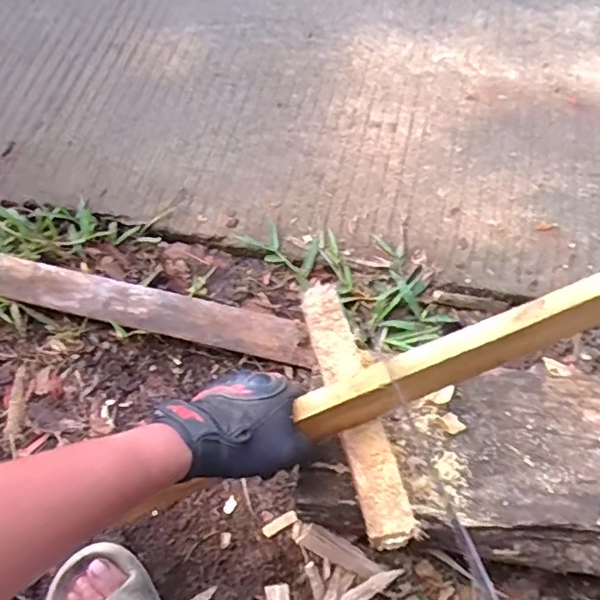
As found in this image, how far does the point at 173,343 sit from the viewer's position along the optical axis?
82.9cm

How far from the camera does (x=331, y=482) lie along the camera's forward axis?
564mm

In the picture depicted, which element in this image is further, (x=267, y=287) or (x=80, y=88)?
(x=80, y=88)

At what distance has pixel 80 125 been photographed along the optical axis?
922 millimetres

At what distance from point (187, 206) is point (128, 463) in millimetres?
543

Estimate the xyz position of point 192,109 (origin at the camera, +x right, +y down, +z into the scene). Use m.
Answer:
(-0.179, -0.319, 0.944)

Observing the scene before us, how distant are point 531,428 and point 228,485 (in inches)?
14.74

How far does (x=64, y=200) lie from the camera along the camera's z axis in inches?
33.69

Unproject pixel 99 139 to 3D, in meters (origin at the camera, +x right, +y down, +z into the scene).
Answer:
(-0.326, -0.262, 0.918)

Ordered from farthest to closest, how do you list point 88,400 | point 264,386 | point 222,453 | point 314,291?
1. point 88,400
2. point 314,291
3. point 264,386
4. point 222,453

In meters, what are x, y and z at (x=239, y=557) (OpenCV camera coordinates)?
(-0.073, 0.310, 0.678)

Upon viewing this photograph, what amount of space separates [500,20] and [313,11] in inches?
13.51

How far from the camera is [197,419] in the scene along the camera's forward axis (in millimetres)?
451

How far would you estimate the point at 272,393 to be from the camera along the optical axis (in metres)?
0.489

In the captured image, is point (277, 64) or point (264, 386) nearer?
point (264, 386)

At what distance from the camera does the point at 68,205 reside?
858mm

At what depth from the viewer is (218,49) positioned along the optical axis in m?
0.994

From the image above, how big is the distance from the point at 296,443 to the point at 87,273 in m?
0.484

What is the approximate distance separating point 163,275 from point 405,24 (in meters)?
0.637

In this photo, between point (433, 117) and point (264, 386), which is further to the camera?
point (433, 117)

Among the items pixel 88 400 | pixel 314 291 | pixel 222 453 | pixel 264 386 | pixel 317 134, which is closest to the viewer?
pixel 222 453

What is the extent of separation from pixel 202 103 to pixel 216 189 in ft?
0.573

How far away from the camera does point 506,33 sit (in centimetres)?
101.3
